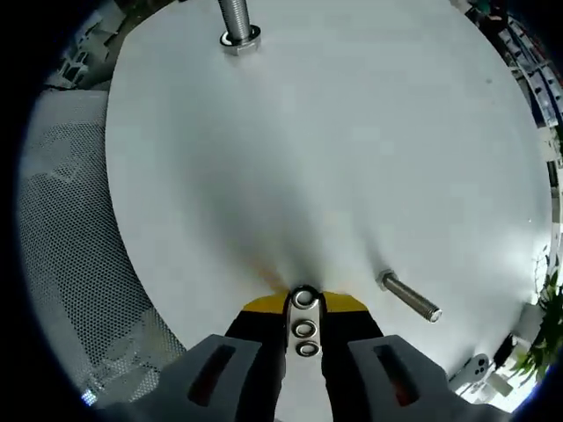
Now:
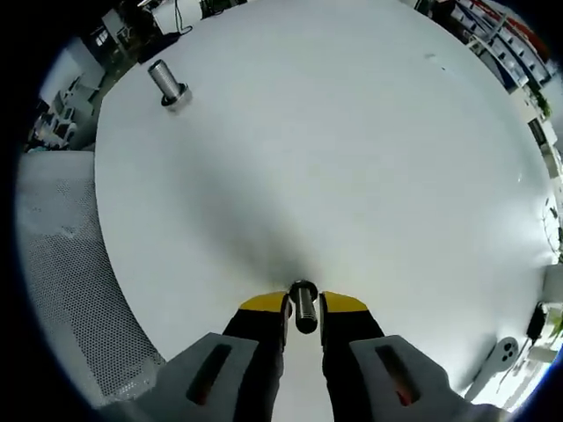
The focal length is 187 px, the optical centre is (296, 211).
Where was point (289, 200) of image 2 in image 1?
[372, 197]
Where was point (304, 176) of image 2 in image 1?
[389, 175]
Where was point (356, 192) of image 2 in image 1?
[426, 204]
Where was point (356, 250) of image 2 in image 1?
[414, 257]
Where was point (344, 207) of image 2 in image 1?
[415, 216]
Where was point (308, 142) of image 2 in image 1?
[396, 140]
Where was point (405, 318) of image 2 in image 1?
[426, 321]
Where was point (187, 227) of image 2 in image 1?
[244, 203]
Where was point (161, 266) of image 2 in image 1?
[196, 246]
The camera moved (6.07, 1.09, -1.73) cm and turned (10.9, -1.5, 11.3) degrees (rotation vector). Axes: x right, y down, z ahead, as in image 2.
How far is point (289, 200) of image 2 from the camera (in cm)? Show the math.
Match in image 1: (372, 197)
Lens distortion: small
Without the rotation = (372, 197) rotated by (-10.9, 1.5, -11.3) degrees = (377, 217)
Shift in x = 377 - 289 = 88 px
Pixels from centre = 377 - 296 = 81 px
Depth = (focal length · move right - pixels from centre · move ahead) / shift = (187 · 6.07 - 81 · (-1.73)) / 88 = (1135.09 - (-140.13)) / 88 = 1275.22 / 88 = 14.5 cm
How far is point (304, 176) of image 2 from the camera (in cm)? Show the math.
Match in image 1: (389, 175)
Lens distortion: too large to triangulate
Depth ≈ 14.2 cm
